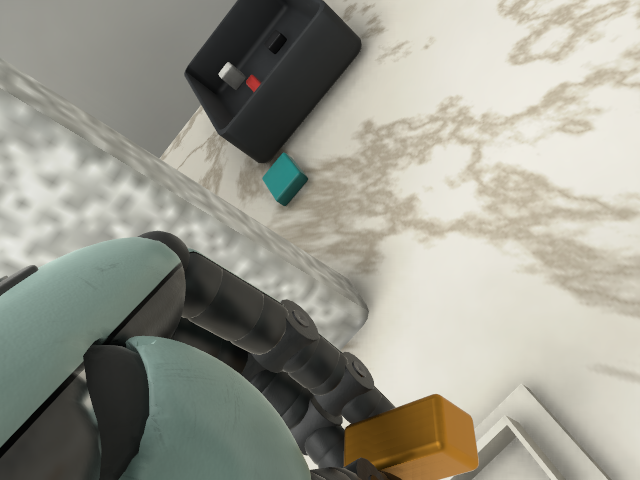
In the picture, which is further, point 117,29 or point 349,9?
point 117,29

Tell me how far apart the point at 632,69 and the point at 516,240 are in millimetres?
89

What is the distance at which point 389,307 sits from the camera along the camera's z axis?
280 millimetres

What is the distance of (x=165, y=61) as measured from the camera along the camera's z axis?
0.77 meters

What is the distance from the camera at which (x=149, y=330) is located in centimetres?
9.0

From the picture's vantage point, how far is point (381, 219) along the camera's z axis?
315 mm

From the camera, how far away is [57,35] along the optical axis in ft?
2.32

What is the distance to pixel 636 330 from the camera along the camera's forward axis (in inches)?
7.65

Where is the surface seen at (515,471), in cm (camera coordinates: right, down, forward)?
(6.7, 7.9, 19.5)

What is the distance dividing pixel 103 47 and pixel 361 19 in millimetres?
428

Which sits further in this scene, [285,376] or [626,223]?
[626,223]

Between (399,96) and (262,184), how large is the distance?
5.01 inches

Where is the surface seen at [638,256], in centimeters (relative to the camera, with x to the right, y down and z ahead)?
(11.5, 0.6, 20.6)

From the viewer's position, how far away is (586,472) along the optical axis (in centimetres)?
17.9

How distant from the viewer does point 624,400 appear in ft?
0.61

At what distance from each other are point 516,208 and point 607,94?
0.204 feet

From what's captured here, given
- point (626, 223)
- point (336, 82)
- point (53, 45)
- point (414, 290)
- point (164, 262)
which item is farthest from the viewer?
point (53, 45)

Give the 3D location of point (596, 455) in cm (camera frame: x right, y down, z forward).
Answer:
(8.9, 7.0, 18.5)

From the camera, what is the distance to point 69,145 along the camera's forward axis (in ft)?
0.64

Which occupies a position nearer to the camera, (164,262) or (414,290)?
(164,262)

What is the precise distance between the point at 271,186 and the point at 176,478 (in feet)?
1.09

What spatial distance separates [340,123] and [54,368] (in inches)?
13.46

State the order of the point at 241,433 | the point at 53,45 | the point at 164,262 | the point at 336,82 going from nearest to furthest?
1. the point at 241,433
2. the point at 164,262
3. the point at 336,82
4. the point at 53,45
